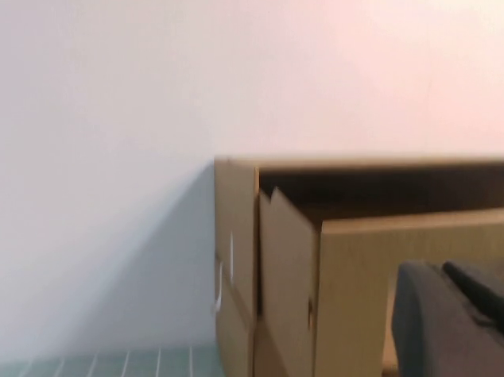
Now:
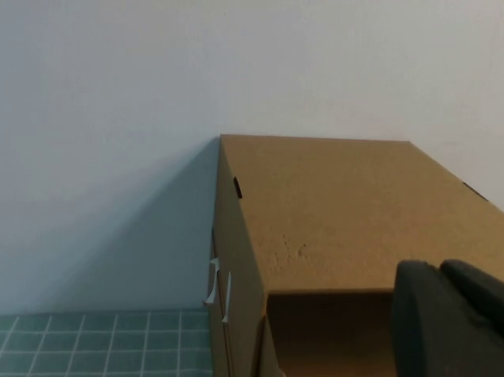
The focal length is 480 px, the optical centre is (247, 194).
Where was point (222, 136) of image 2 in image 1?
[215, 157]
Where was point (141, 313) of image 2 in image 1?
[152, 349]
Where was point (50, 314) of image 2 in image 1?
[63, 358]
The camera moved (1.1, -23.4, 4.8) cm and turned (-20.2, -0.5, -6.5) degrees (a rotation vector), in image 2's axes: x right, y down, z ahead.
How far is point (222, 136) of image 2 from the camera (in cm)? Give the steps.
Same point in image 1: (215, 157)
Lens distortion: small
With the camera's turn undone = (215, 157) rotated by (20.2, 0.5, 6.5) degrees = (231, -29)
Shift in y = -29 − 136 = -165 px
Pixels from centre = -29 − 194 = -223 px
Depth = (focal length × move down − pixels from centre × move ahead) ÷ shift = (480 × (-23.4) − (-223) × 4.8) ÷ (-165) = (-11232 − (-1070.4)) ÷ (-165) = -10161.6 ÷ (-165) = 61.6 cm
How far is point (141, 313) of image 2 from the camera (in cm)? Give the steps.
Same point in image 1: (152, 349)
Lens distortion: small
With the camera's turn undone = (152, 349) rotated by (20.2, 0.5, 6.5) degrees = (154, 164)
Shift in y = 164 − 313 = -149 px
Pixels from centre = 164 − 194 = -30 px
Depth = (focal length × move down − pixels from centre × move ahead) ÷ shift = (480 × (-23.4) − (-30) × 4.8) ÷ (-149) = (-11232 − (-144)) ÷ (-149) = -11088 ÷ (-149) = 74.4 cm
